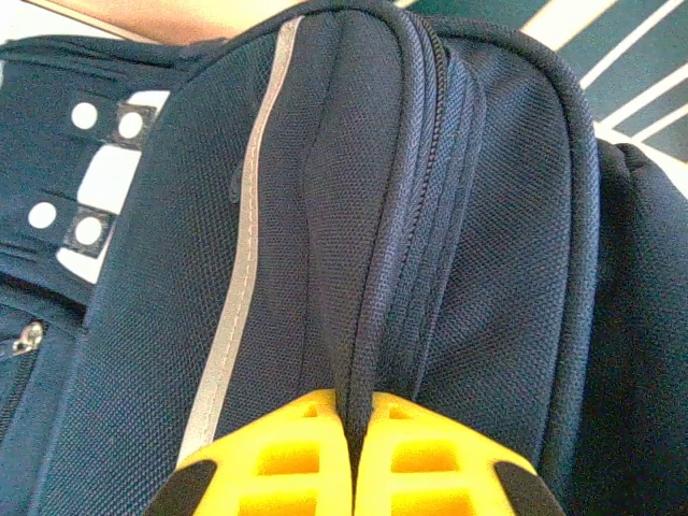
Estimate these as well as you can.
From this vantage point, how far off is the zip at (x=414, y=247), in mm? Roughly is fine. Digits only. 90
